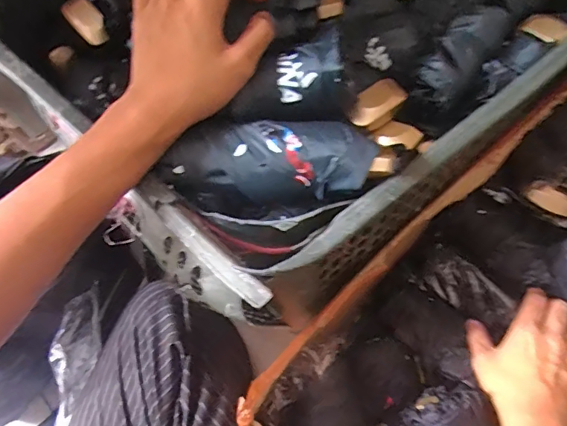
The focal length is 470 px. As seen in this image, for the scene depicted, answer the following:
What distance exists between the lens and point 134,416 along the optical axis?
441 millimetres

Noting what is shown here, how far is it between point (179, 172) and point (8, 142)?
0.513 metres

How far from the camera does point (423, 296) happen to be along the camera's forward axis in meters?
0.518

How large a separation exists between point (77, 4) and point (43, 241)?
260 mm

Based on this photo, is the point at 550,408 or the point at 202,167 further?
the point at 550,408

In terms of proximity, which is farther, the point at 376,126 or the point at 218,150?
the point at 376,126

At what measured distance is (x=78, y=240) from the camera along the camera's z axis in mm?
309

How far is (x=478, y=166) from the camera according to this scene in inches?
18.91

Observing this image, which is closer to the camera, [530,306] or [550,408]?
[550,408]

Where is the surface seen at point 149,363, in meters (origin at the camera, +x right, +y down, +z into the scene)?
(-0.132, 0.148, 0.458)

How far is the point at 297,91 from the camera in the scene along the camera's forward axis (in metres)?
0.329

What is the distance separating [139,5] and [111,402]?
356 mm

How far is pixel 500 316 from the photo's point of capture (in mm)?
485

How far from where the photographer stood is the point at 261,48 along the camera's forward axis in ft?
1.039

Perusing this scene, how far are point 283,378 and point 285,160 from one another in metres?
0.226

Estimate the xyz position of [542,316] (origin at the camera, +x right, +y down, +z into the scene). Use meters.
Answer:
(0.239, 0.096, 0.431)

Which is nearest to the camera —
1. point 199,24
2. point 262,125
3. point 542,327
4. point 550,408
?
point 199,24

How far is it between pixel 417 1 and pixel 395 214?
0.232m

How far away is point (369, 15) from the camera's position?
46.8 centimetres

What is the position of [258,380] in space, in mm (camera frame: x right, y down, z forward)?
(-22, 145, 404)

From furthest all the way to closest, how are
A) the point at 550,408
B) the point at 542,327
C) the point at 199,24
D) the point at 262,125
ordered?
the point at 542,327, the point at 550,408, the point at 262,125, the point at 199,24

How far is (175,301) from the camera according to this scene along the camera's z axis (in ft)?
1.595

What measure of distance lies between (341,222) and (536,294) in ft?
0.865
